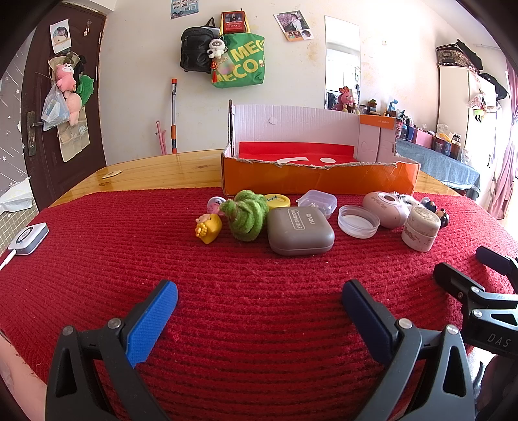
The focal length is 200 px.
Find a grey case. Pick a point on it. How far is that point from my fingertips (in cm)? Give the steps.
Where the fingertips would meet: at (258, 272), depth ≈ 13.1 cm
Grey case: at (299, 231), depth ≈ 13.1 cm
Ahead = object depth − fingertip depth = 13.1 − 13.1 = 0.0 cm
Right of the fingertips ≈ 2.8 cm
Down from the fingertips ≈ -2.8 cm
Straight-line distance = √(ahead² + right² + down²) = √(0.0² + 2.8² + (-2.8)²) = 4.0 cm
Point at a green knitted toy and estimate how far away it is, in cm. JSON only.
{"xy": [248, 215], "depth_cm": 14.2}
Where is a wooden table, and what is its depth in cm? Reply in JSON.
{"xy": [155, 168], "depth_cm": 37.9}
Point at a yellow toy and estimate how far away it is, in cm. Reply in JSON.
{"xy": [209, 228], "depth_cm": 14.6}
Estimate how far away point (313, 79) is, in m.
0.93
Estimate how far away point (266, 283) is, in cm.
11.7
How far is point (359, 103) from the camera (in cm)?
100.2
